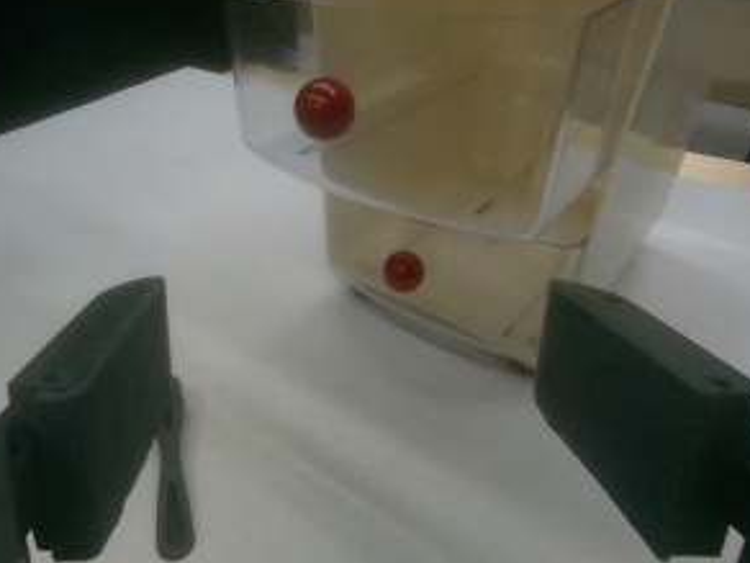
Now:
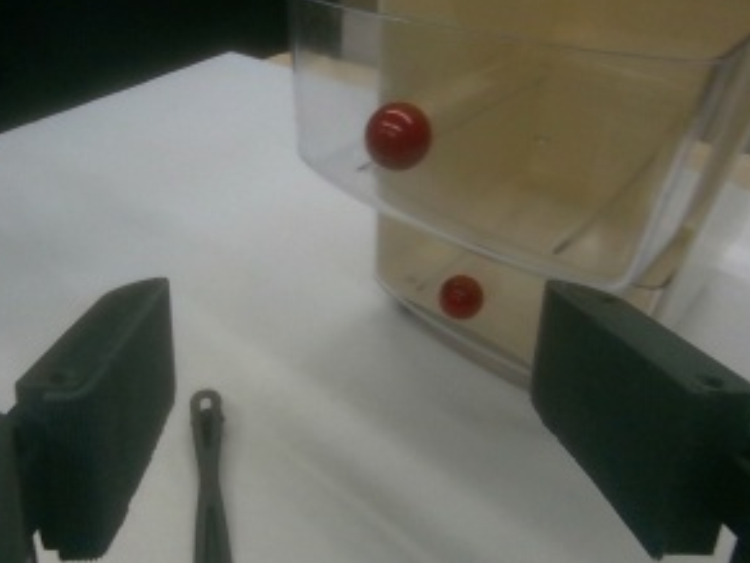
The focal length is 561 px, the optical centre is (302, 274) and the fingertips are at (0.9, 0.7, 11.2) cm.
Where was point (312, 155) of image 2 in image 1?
[255, 142]
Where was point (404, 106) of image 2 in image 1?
[329, 81]
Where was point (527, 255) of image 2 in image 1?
[454, 218]
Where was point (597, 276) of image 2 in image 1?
[514, 231]
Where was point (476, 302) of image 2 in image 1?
[417, 274]
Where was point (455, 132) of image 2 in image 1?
[392, 122]
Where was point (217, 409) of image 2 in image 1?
[178, 393]
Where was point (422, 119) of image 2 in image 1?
[345, 91]
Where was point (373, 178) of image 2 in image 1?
[316, 162]
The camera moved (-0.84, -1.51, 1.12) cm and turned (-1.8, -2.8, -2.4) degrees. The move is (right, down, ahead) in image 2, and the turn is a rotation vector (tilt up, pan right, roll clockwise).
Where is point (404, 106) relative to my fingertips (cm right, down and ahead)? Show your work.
Same point in image 1: (329, 81)
Lens distortion: small
Corrected for the turn = (329, 81) rotated by (1.8, 2.8, 2.4) degrees = (366, 62)
Disparity in y = 62 − 106 = -44 px
Pixels from centre = 62 − 274 = -212 px
Depth = (focal length × move down − pixels from centre × move ahead) / disparity = (561 × (-1.51) − (-212) × 1.12) / (-44) = (-847.11 − (-237.44)) / (-44) = -609.67 / (-44) = 13.9 cm
Right of the camera = (x − centre x) × depth / focal length = (404 − 302) × 13.9 / 561 = 2.5 cm
Down from the camera = (y − centre y) × depth / focal length = (106 − 274) × 13.9 / 561 = -4.2 cm
Offset = (right, down, depth) − fingertips = (2.5, -4.2, 13.9) − (0.9, 0.7, 11.2) = (1.6, -4.9, 2.7) cm
If I closed now, would that point be between the fingertips? no
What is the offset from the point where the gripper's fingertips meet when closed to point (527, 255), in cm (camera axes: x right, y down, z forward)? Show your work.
Same point in image 1: (454, 218)
Lens distortion: small
Corrected for the turn = (454, 218) rotated by (1.8, 2.8, 2.4) degrees = (487, 206)
Disparity in y = 206 − 255 = -49 px
Pixels from centre = 206 − 274 = -68 px
Depth = (focal length × move down − pixels from centre × move ahead) / disparity = (561 × (-1.51) − (-68) × 1.12) / (-49) = (-847.11 − (-76.16)) / (-49) = -770.95 / (-49) = 15.7 cm
Right of the camera = (x − centre x) × depth / focal length = (527 − 302) × 15.7 / 561 = 6.3 cm
Down from the camera = (y − centre y) × depth / focal length = (255 − 274) × 15.7 / 561 = -0.5 cm
Offset = (right, down, depth) − fingertips = (6.3, -0.5, 15.7) − (0.9, 0.7, 11.2) = (5.4, -1.2, 4.5) cm
If I closed now, would that point be between the fingertips? no
